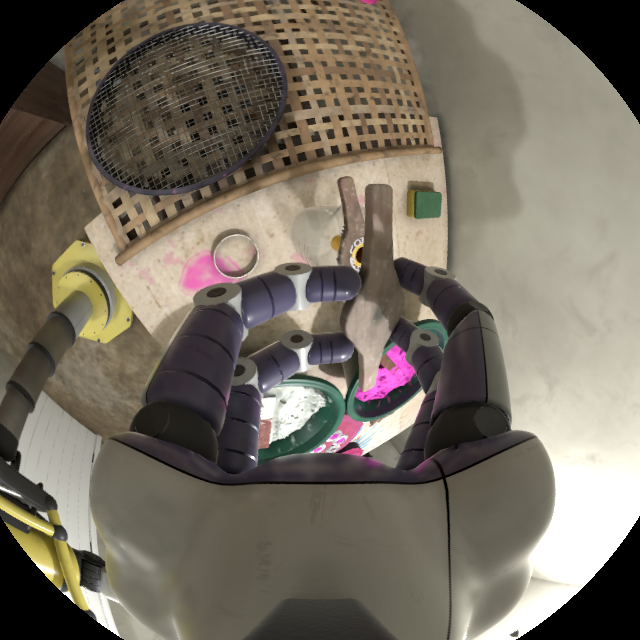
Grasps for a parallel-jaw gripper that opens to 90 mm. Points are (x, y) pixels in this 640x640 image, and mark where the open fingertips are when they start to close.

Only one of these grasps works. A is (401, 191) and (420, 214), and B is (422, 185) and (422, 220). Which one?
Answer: B

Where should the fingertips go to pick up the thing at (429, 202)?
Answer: [[420, 220], [422, 186]]

